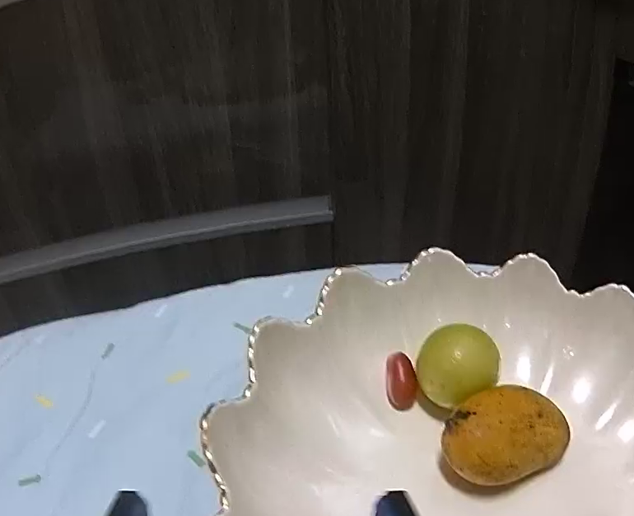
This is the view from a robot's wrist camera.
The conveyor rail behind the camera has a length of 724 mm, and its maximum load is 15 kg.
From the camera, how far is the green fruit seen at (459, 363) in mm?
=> 258
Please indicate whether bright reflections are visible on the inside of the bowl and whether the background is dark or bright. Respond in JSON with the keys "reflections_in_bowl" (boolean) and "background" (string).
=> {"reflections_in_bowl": true, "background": "dark"}
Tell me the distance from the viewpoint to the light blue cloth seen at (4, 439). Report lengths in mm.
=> 262
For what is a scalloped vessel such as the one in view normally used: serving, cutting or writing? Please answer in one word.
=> Serving
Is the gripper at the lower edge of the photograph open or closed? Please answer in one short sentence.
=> The gripper is open.
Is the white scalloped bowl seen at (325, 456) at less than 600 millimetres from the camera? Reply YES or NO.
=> YES
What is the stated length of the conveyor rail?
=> 724 mm
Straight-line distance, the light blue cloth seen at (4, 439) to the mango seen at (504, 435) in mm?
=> 295
